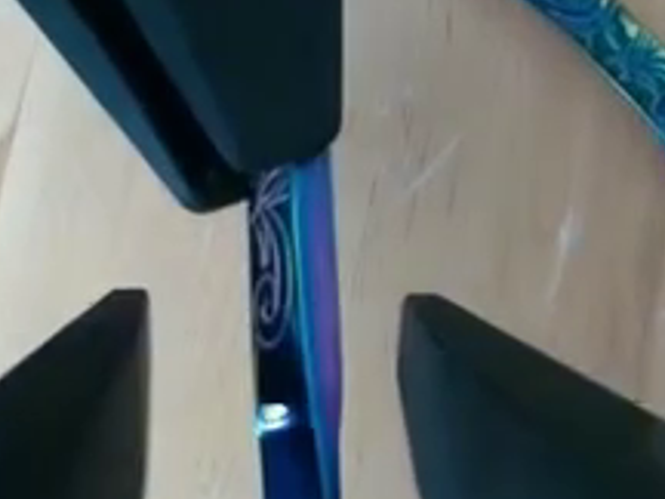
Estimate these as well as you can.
In this picture, how far from the camera is the blue knife at pixel (660, 115)? (Unit: m) No need to be exact. Format: JSON Answer: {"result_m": 0.18}
How much more distant from the viewpoint is the spot at (223, 472) than the spot at (266, 361)? (Unit: m) No need to be exact. Format: JSON Answer: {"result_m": 0.11}
Tell me the distance between the camera and the spot at (389, 130). (Unit: m) No need to be exact. Format: JSON Answer: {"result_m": 0.20}
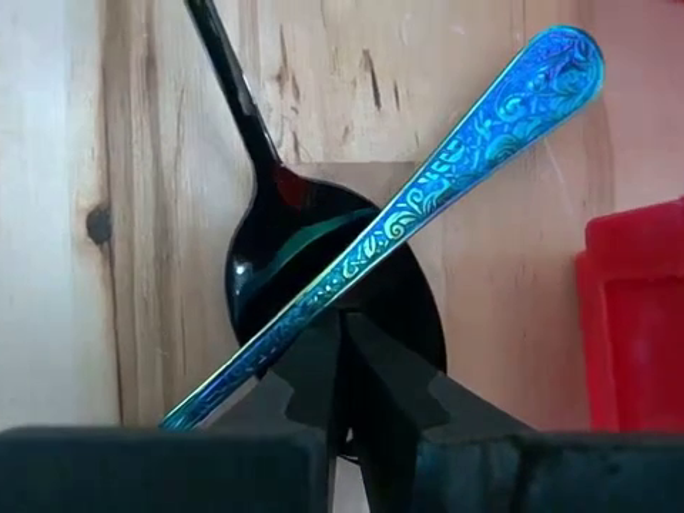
In this picture, how far from the camera is the spot at (285, 138)? (Unit: m) No need to be exact. Format: JSON Answer: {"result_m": 0.11}
Tell me the distance between the camera and the iridescent blue handle at pixel (443, 157). (Unit: m) No need to be exact. Format: JSON Answer: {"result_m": 0.11}
